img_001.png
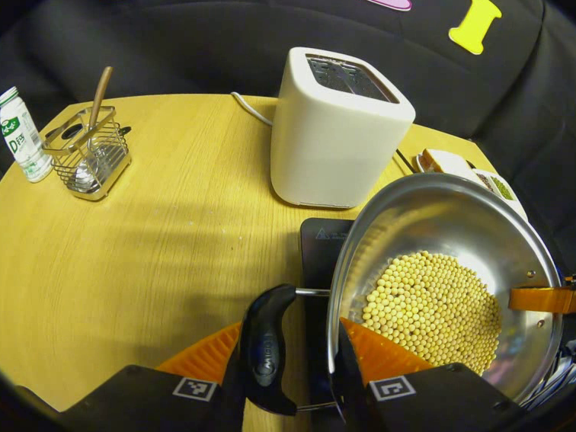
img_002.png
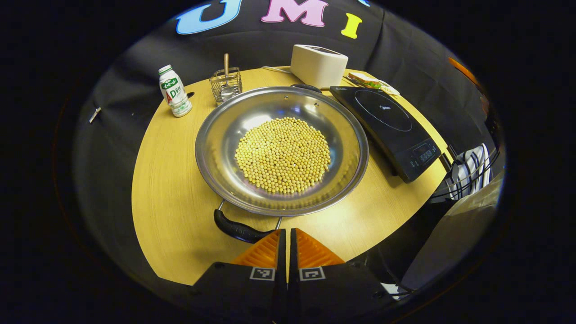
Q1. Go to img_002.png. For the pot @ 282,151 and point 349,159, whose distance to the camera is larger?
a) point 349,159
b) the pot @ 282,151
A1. b

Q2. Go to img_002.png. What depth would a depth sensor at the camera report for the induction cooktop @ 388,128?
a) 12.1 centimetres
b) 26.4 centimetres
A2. b

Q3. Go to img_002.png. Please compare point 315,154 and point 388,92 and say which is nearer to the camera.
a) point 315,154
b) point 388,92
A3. a

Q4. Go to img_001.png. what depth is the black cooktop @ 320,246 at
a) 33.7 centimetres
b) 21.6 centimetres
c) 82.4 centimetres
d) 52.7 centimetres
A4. b

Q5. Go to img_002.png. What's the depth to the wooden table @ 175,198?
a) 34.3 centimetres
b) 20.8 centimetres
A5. b

